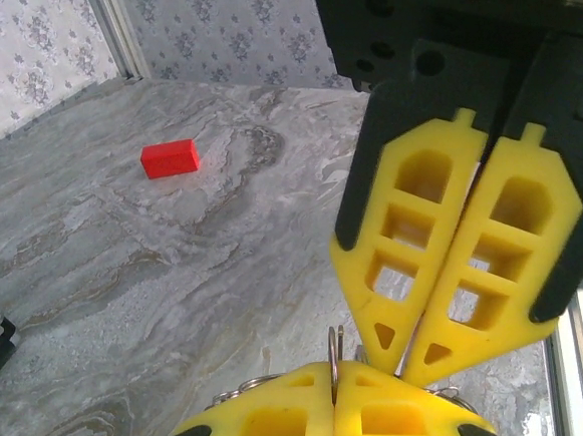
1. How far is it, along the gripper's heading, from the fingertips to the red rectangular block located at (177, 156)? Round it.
39 cm.
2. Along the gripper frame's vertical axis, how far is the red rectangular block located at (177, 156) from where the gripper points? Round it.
Down by 4 cm.
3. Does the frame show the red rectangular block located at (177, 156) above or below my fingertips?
Above.
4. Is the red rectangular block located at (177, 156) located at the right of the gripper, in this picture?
No.
